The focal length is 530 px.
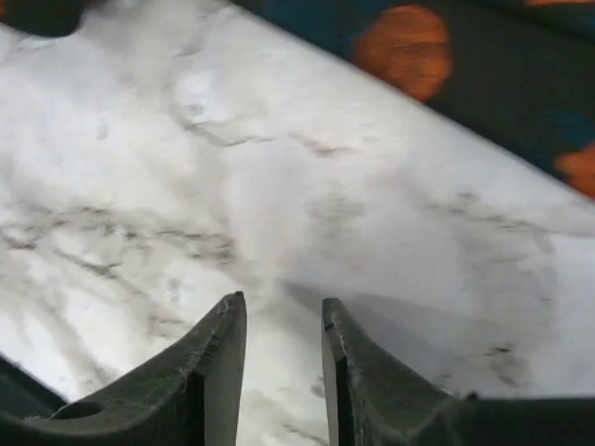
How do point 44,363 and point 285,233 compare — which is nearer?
point 285,233

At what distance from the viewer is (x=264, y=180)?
0.506 ft

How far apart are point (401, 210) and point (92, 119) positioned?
107 millimetres

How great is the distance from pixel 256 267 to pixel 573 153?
0.094 meters

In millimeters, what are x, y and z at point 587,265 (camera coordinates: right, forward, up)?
(67, 122, -10)

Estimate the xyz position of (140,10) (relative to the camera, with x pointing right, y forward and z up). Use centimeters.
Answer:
(-4.5, 15.5, 6.2)

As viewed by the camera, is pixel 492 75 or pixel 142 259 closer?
pixel 492 75

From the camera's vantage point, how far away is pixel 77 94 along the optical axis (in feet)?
0.578

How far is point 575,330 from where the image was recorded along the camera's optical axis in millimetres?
128

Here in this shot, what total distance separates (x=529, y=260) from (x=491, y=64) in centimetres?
4.8

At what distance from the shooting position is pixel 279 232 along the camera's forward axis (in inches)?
6.21

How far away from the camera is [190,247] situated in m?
0.175

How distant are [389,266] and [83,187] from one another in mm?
113

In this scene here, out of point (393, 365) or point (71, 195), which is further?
point (71, 195)

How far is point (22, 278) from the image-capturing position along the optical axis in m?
0.224

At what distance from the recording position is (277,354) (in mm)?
173

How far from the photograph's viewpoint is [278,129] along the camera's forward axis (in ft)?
0.483

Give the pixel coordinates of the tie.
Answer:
(515, 61)
